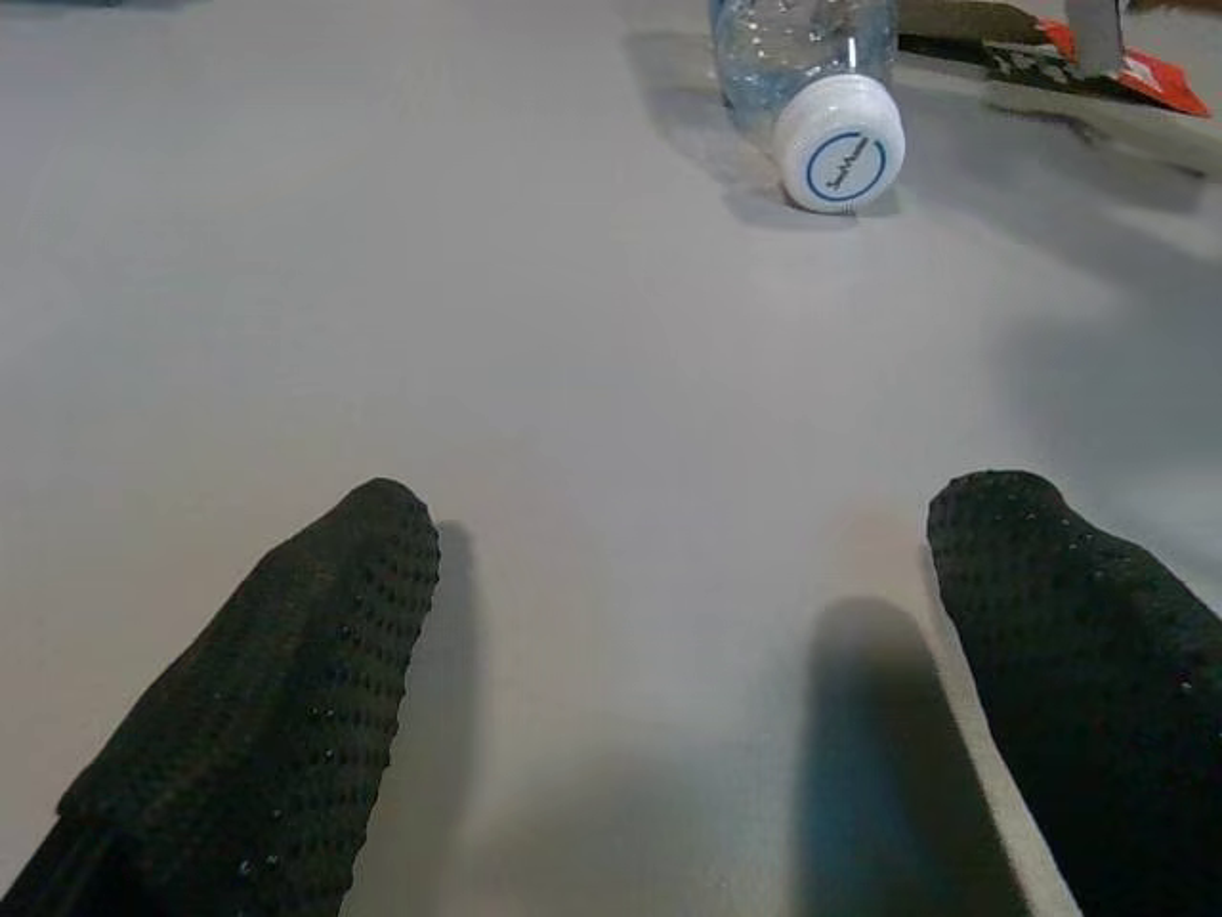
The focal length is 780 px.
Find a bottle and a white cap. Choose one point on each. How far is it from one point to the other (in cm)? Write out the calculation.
Bottle: at (804, 65), depth ≈ 20.2 cm
White cap: at (837, 134), depth ≈ 17.8 cm
Difference in the image plane ≈ 2.8 cm
Depth difference = 20.2 - 17.8 = 2.4 cm
Distance = √(difference in the image plane² + depth difference²) = √(2.8² + 2.4²) = 3.7 cm
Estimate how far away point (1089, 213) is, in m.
0.202
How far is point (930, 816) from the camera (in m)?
0.087
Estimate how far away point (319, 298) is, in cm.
14.4
